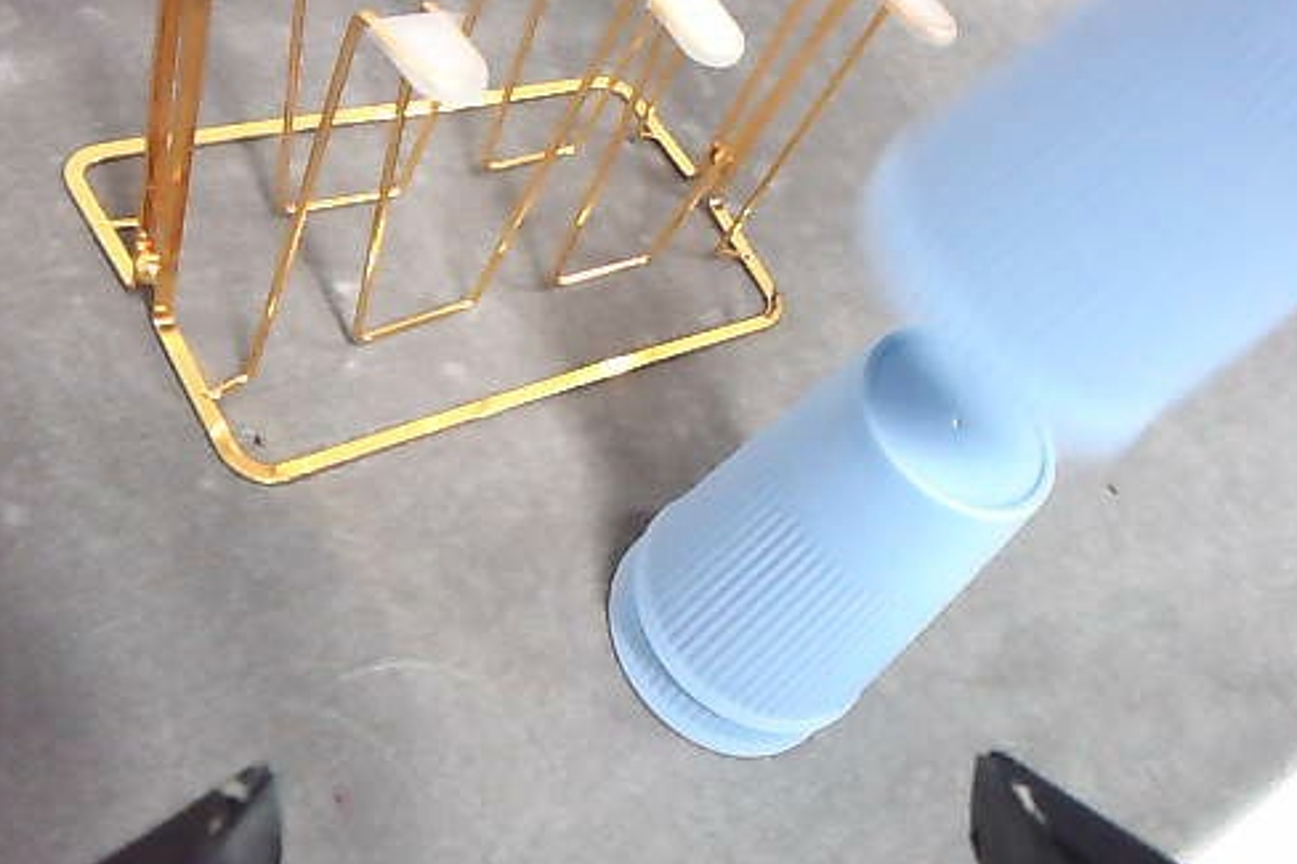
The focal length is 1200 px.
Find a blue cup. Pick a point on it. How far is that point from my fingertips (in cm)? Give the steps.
Where the fingertips would meet: pixel (638, 796), depth ≈ 12.3 cm
Blue cup: pixel (782, 583), depth ≈ 31.3 cm
Ahead = object depth - fingertip depth = 31.3 - 12.3 = 19.0 cm
Right of the fingertips ≈ 3.9 cm
Down from the fingertips ≈ -1.0 cm
Total distance = √(ahead² + right² + down²) = √(19.0² + 3.9² + (-1.0)²) = 19.4 cm
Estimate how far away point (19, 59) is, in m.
0.392
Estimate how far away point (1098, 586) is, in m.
0.476
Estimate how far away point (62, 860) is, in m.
0.287
